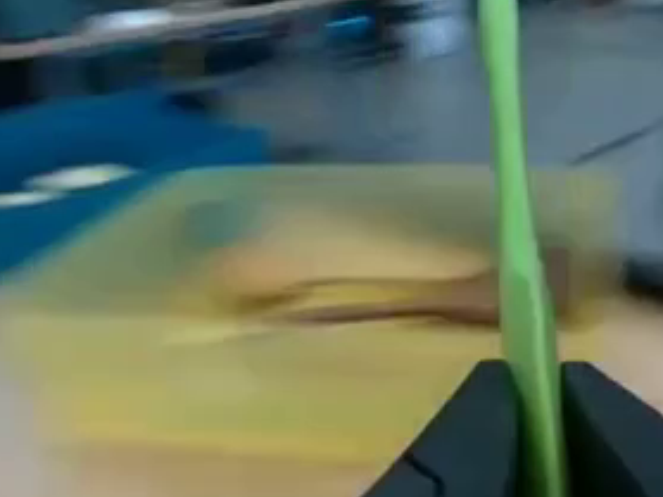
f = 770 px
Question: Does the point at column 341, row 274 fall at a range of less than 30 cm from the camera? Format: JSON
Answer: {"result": false}

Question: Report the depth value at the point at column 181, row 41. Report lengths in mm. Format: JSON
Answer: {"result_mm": 2435}

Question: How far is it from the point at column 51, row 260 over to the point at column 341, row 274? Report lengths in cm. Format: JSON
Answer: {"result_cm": 15.8}

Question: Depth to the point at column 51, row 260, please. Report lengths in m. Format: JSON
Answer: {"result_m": 0.387}

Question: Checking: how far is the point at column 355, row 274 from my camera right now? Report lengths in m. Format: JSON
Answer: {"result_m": 0.464}

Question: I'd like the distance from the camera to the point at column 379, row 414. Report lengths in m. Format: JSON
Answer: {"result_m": 0.301}

